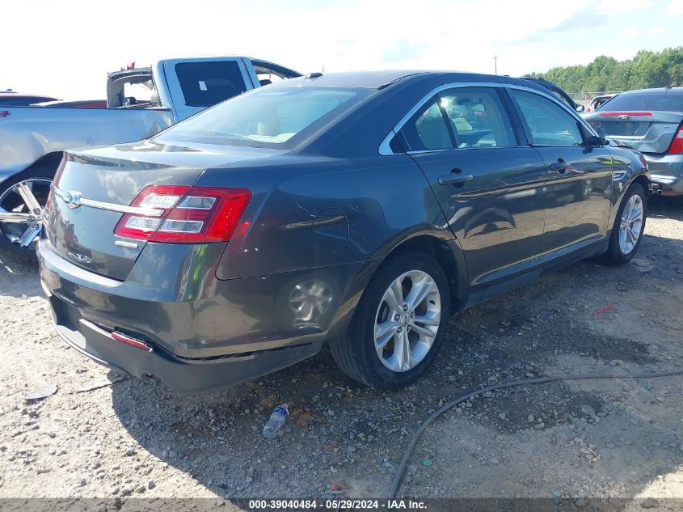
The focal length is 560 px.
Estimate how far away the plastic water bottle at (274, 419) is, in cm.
281.8
